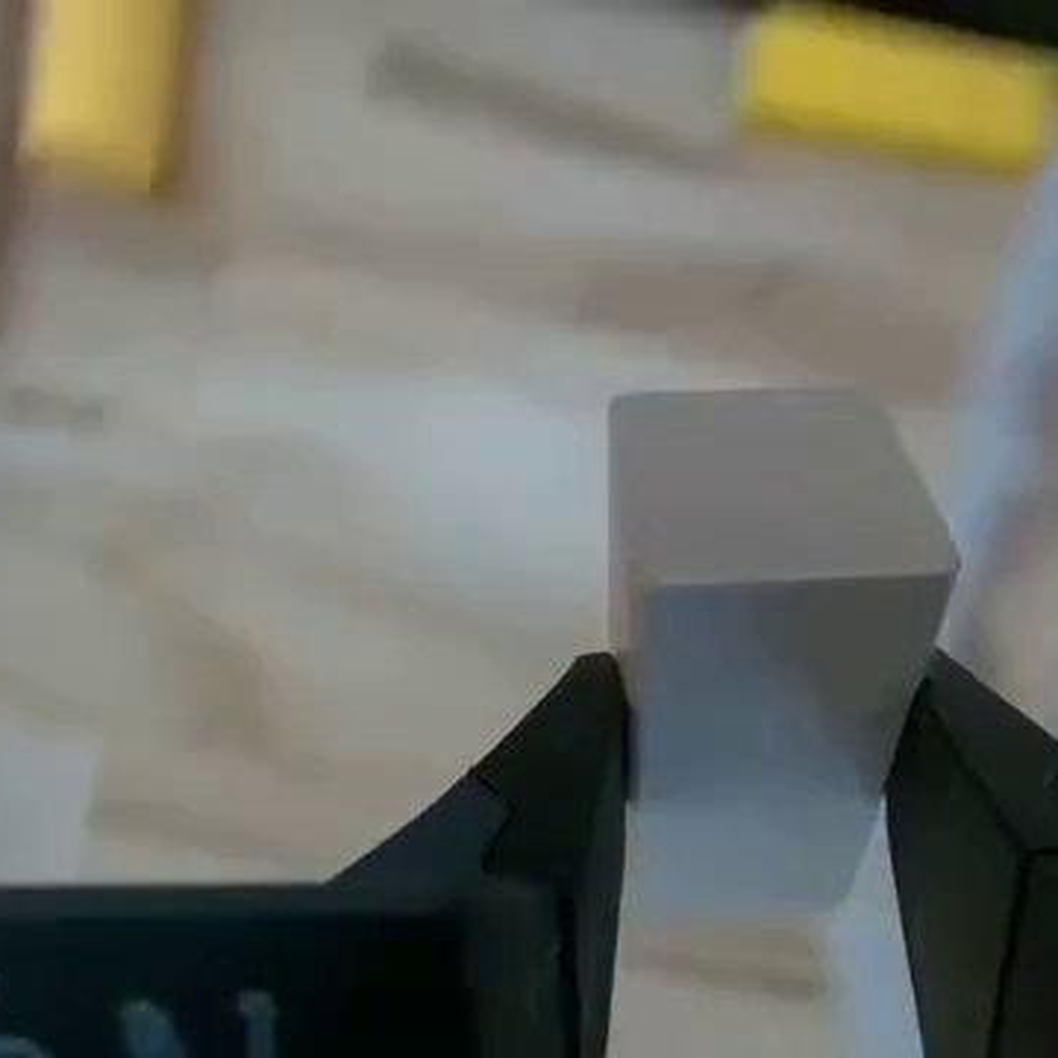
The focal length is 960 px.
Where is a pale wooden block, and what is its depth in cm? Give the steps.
Position in the image: (786, 559)
Opposite edges: (621, 653), (930, 653)
Size in the image = 930 - 621 = 309 px
True size ≈ 2.7 cm
Depth = focal length × true size / size in the image = 960 × 2.7 / 309 = 8.4 cm
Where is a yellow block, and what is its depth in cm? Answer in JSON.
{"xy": [886, 83], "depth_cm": 23.4}
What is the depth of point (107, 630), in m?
0.248
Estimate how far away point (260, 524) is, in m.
0.249
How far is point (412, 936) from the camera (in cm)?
3.6
